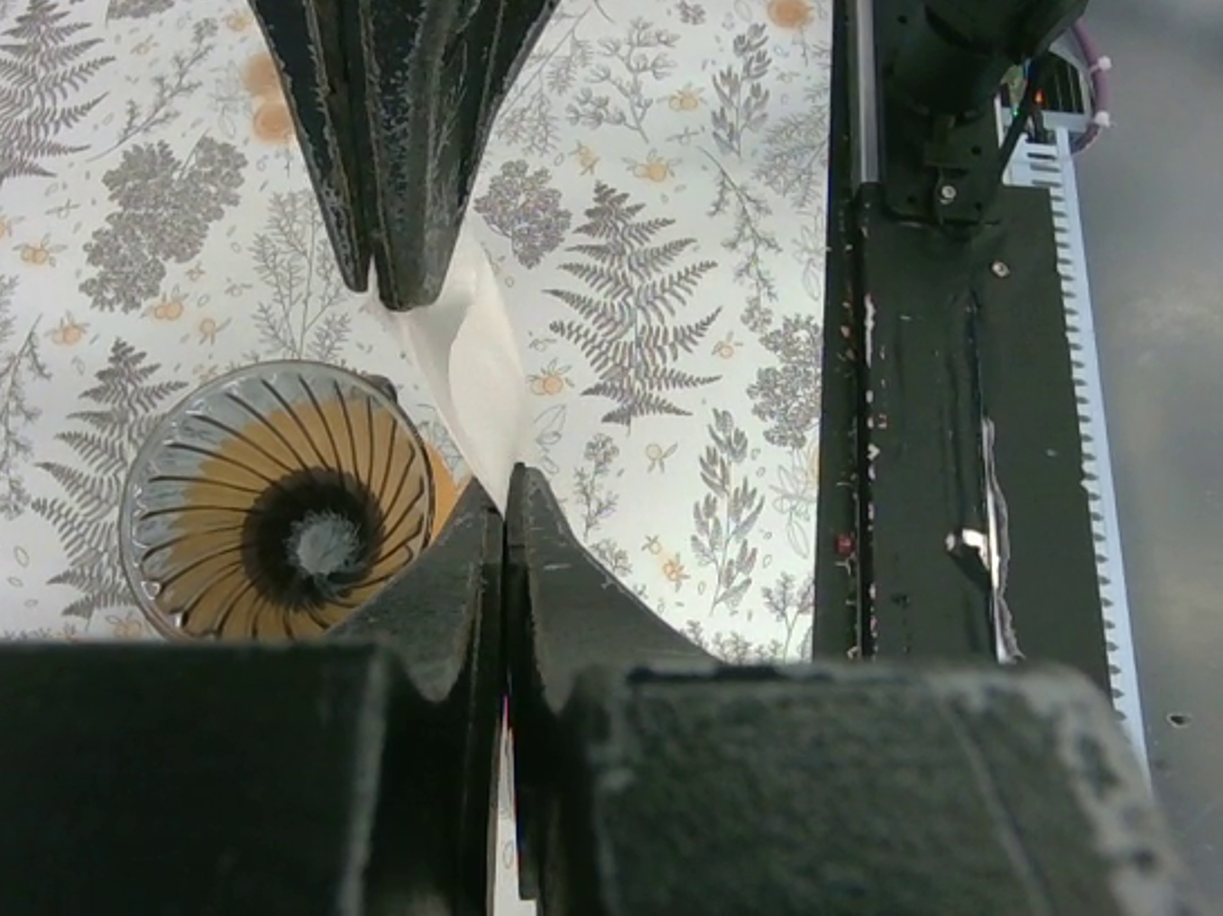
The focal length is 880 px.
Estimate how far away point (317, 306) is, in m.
0.515
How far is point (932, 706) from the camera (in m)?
0.033
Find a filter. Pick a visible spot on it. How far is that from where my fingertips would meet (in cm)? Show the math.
Where the fingertips would meet: at (506, 496), depth ≈ 14.9 cm
Filter: at (277, 501), depth ≈ 36.3 cm
Ahead = object depth - fingertip depth = 36.3 - 14.9 = 21.4 cm
Right of the fingertips ≈ -9.8 cm
Down from the fingertips ≈ 3.1 cm
Distance = √(ahead² + right² + down²) = √(21.4² + (-9.8)² + 3.1²) = 23.7 cm
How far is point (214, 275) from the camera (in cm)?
52.4
